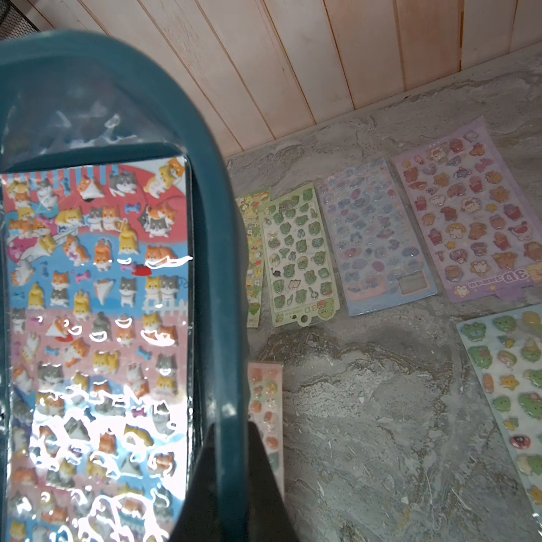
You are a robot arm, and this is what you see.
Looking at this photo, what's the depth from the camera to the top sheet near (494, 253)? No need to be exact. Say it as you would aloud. Thirty-one centimetres.
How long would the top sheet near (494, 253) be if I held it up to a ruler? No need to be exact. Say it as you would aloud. Twenty centimetres.
